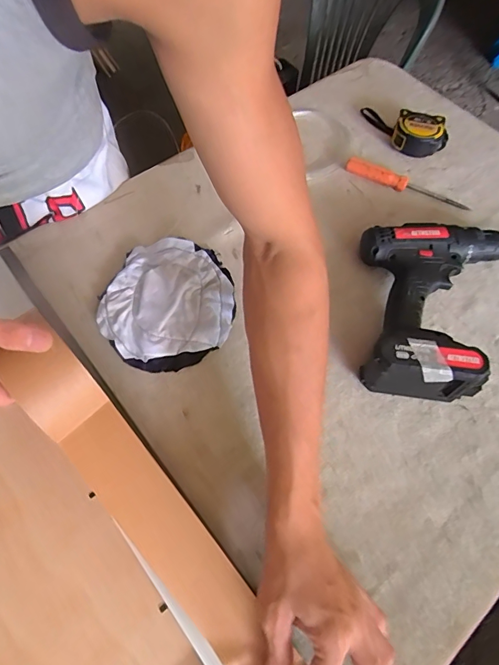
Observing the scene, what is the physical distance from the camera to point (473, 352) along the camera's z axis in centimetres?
39.2

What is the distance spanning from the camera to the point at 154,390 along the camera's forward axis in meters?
0.449

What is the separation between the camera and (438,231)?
483 mm

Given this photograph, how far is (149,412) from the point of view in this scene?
44.2 cm

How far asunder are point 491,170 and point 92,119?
1.780 ft

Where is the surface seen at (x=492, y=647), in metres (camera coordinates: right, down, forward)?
(0.590, 0.754, 1.084)

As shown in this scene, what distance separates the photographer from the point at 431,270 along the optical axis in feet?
1.544

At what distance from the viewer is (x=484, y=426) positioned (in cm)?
44.0

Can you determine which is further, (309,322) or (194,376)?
(194,376)

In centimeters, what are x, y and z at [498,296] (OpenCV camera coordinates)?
(30.5, -4.6, 50.5)

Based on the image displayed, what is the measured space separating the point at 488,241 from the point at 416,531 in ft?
1.084

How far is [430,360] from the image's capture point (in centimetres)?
38.7

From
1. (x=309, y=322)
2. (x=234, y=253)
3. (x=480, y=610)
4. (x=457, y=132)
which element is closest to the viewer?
(x=309, y=322)

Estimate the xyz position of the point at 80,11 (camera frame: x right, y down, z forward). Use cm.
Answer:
(-7.4, -14.1, 17.0)

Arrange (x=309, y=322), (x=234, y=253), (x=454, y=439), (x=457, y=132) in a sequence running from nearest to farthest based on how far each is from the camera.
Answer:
(x=309, y=322)
(x=454, y=439)
(x=234, y=253)
(x=457, y=132)

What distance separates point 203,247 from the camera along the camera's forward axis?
51.5 cm

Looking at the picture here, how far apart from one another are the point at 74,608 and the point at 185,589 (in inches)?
3.78

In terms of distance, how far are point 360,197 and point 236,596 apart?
47.9 centimetres

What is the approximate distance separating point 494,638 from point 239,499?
109.4 centimetres

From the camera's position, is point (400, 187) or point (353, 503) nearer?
point (353, 503)

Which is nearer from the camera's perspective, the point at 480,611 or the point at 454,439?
the point at 480,611

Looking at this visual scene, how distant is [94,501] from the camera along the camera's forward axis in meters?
0.385

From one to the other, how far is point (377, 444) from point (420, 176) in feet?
1.276
